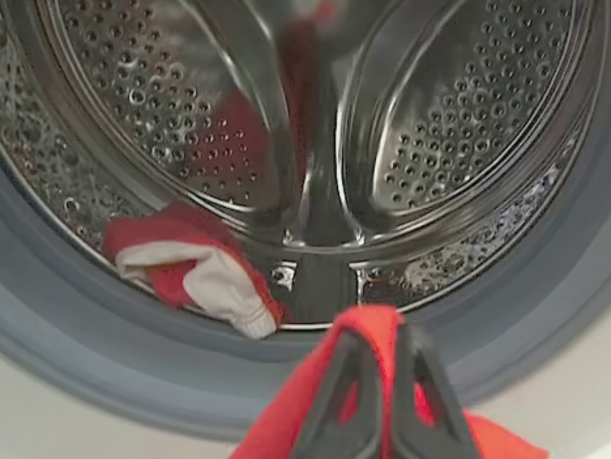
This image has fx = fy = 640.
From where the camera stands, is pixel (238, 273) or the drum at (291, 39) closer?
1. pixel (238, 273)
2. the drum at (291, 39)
1.
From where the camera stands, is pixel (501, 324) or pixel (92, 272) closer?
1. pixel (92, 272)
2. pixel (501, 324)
2.
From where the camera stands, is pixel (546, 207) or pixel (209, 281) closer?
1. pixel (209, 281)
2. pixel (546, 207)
2.
